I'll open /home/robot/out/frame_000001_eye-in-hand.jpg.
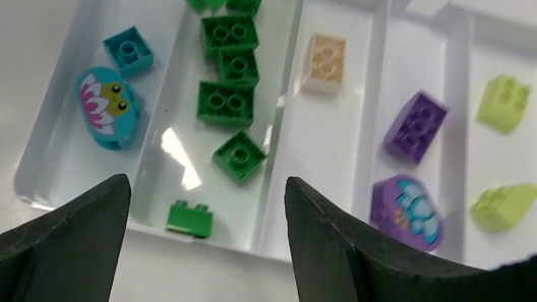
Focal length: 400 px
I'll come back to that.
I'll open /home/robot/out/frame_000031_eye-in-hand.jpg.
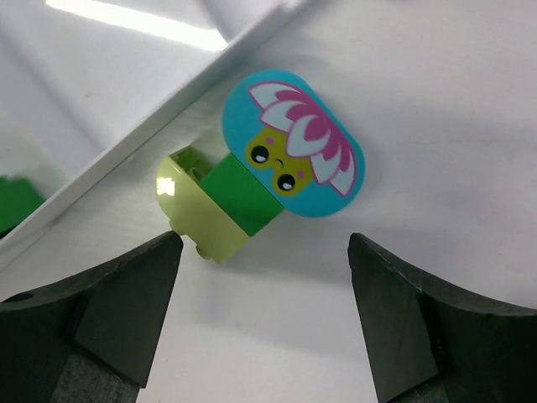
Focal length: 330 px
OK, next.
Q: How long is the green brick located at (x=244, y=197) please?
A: 3.1 cm.
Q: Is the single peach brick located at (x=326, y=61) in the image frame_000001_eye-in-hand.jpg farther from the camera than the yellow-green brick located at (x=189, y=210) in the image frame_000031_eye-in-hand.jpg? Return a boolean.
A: True
